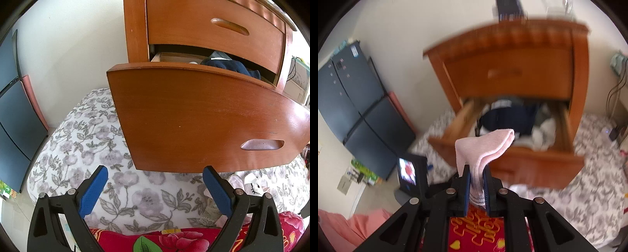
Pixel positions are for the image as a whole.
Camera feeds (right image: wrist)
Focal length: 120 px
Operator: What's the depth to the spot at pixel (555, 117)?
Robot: Roughly 14in.
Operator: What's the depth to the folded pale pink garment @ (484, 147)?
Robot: Roughly 6in.
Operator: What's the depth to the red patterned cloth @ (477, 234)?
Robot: Roughly 8in.
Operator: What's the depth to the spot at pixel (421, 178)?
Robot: Roughly 8in.
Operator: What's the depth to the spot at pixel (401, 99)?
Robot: Roughly 52in.
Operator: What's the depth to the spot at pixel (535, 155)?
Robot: Roughly 7in.
